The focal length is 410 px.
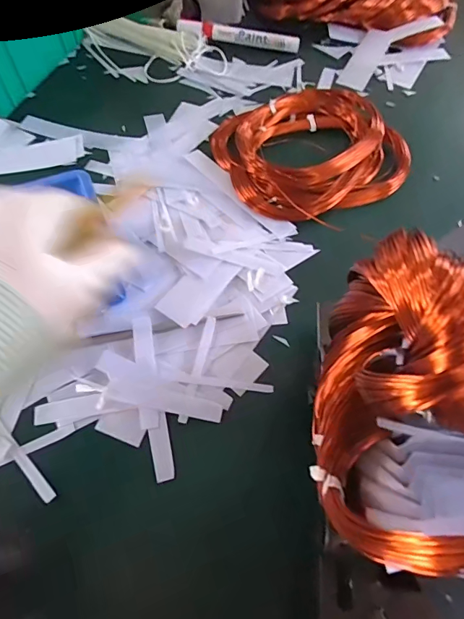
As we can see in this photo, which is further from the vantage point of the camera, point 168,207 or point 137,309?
point 168,207

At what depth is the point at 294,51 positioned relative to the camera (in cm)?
48.3

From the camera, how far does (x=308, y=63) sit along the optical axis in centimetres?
48.0

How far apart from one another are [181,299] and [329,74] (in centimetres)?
34.4

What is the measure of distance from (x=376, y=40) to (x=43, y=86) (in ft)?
1.307

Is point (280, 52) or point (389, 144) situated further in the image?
point (280, 52)

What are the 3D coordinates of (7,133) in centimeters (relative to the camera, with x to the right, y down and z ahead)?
(-22.0, -17.3, 39.8)

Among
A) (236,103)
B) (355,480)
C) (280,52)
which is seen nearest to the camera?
(355,480)

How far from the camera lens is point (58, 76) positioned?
0.449 meters

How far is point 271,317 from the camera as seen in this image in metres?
0.315

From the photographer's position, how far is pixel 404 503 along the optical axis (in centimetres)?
17.5

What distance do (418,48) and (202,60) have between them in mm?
274

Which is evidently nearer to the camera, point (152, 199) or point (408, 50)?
point (152, 199)

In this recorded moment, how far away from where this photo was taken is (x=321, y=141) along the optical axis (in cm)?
41.4

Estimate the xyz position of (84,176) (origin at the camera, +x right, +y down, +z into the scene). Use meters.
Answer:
(-0.111, -0.101, 0.307)

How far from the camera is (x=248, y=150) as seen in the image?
0.378 metres

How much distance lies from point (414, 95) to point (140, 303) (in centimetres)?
40.0

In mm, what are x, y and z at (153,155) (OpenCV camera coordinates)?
(-76, -149, 392)

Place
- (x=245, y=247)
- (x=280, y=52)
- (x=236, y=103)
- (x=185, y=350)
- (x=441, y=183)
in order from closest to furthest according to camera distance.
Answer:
(x=185, y=350), (x=245, y=247), (x=441, y=183), (x=236, y=103), (x=280, y=52)

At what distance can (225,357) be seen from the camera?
0.297 meters

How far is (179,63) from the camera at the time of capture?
1.520 feet

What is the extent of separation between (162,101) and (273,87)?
0.407ft

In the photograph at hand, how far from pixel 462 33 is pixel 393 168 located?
0.297m
